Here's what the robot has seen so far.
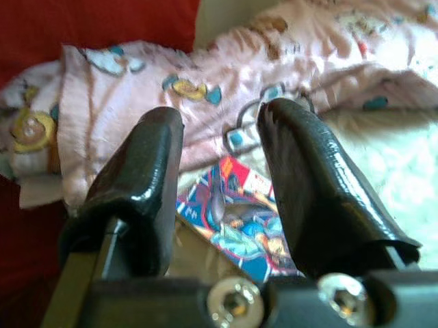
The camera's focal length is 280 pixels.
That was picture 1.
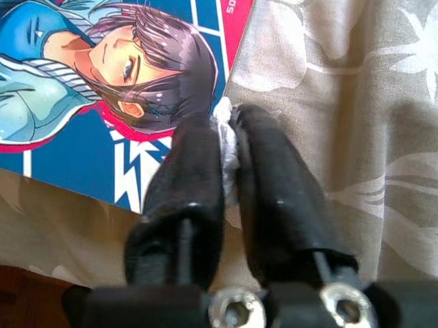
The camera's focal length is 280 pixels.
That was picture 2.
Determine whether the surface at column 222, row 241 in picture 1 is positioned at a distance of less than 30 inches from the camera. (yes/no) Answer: Yes.
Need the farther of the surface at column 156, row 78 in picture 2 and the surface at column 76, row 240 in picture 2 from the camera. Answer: The surface at column 76, row 240 in picture 2.
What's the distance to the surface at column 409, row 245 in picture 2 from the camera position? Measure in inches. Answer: 4.5 inches.
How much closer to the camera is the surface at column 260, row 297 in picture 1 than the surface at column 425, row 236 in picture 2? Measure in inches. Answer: 2.1 inches.
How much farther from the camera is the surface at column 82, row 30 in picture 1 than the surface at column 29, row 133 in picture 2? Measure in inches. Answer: 20.4 inches.
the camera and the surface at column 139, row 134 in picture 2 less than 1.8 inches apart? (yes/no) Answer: No.
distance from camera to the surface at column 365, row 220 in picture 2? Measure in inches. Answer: 4.3 inches.
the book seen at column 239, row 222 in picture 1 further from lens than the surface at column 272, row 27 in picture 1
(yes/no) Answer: No.
